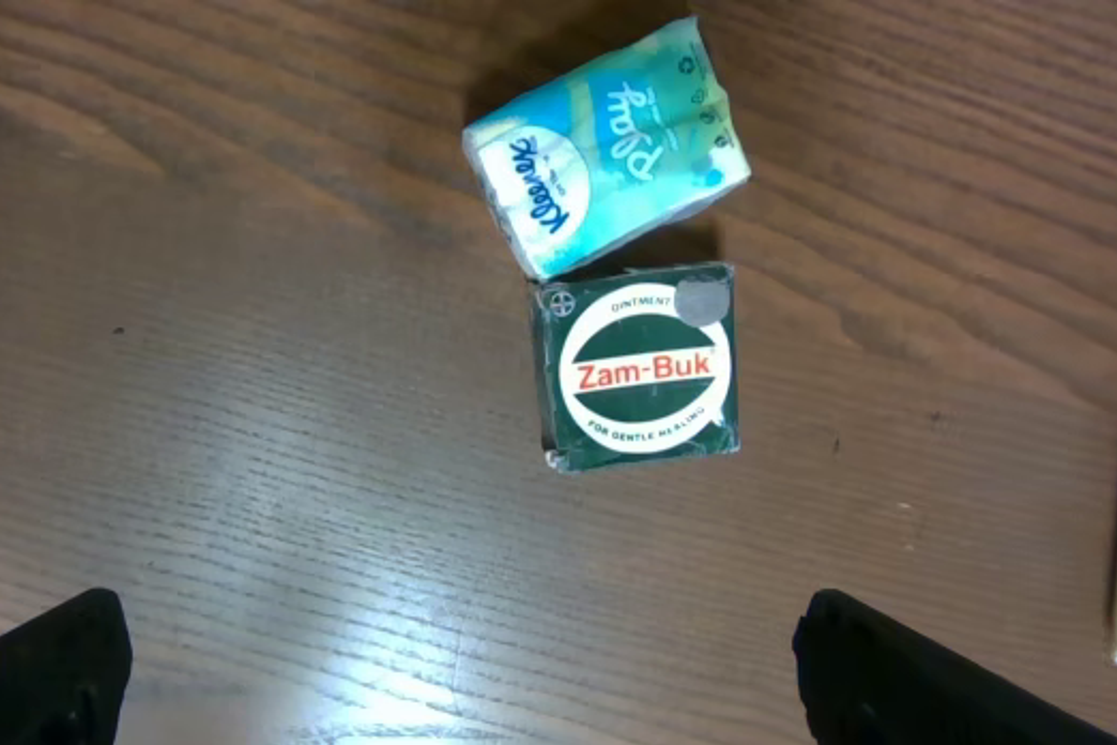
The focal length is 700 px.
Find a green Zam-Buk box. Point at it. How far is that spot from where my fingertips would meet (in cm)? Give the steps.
Where the fingertips would meet: at (450, 633), depth: about 9.5 cm
Green Zam-Buk box: at (634, 332), depth: about 22.2 cm
Ahead = object depth - fingertip depth = 22.2 - 9.5 = 12.7 cm
Right of the fingertips: about 5.7 cm
Down from the fingertips: about -5.1 cm
Distance = sqrt(ahead^2 + right^2 + down^2) = sqrt(12.7^2 + 5.7^2 + (-5.1)^2) = 14.8 cm
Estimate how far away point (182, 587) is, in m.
0.259
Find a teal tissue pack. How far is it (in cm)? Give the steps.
Pixel: (606, 153)
Edge pixels: (493, 207), (726, 98)
Apparent size = sqrt((726 - 493)^2 + (207 - 98)^2) = 257 px
True size: about 7.5 cm
Distance = focal length * true size / apparent size = 700 * 7.5 / 257 = 20.4 cm
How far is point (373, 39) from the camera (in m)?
0.224
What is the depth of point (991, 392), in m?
0.255
